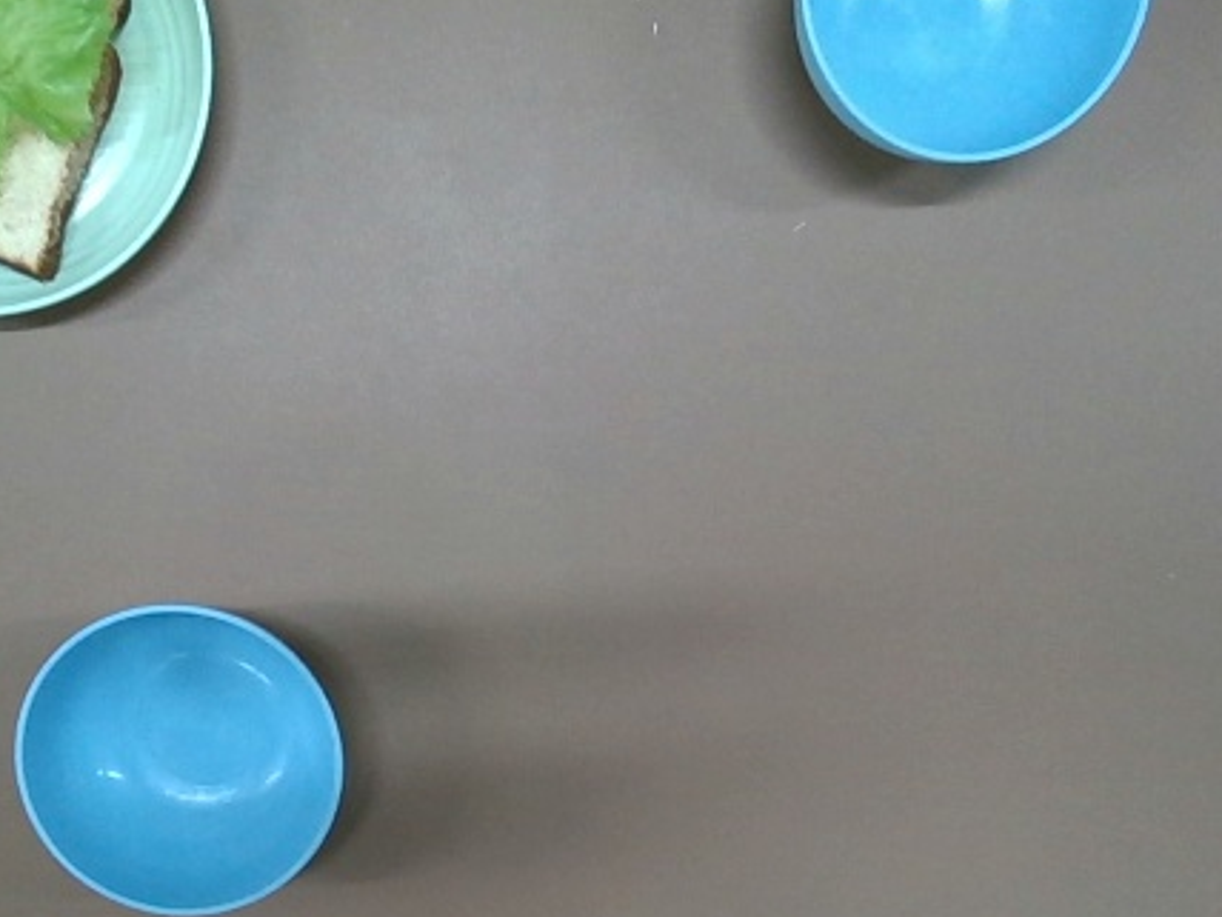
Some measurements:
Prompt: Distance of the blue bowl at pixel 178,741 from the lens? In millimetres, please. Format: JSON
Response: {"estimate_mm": 497}

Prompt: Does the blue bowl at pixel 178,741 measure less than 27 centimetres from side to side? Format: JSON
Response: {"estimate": true}

